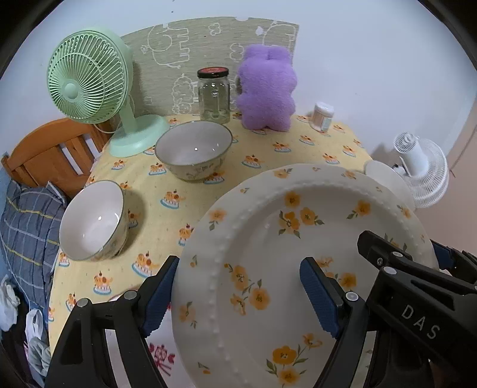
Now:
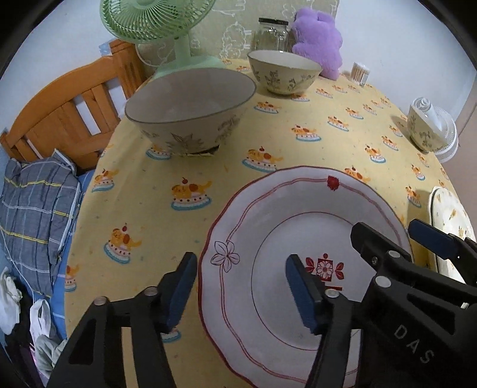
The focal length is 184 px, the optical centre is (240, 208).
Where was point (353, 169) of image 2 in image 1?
hidden
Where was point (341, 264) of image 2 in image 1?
[174, 354]
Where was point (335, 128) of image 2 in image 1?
hidden
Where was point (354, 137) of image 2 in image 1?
hidden
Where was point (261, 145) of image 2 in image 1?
[149, 249]
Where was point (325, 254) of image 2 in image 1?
[163, 345]
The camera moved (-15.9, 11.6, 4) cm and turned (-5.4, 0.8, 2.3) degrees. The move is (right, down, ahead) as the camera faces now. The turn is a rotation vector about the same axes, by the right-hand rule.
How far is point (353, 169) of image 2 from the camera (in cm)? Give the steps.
In image 1: hidden, so can't triangulate
Estimated depth ≈ 19.1 cm
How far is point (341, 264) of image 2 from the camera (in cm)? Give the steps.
In image 1: (174, 354)
Lens distortion: too large to triangulate
Estimated depth ≈ 13.1 cm
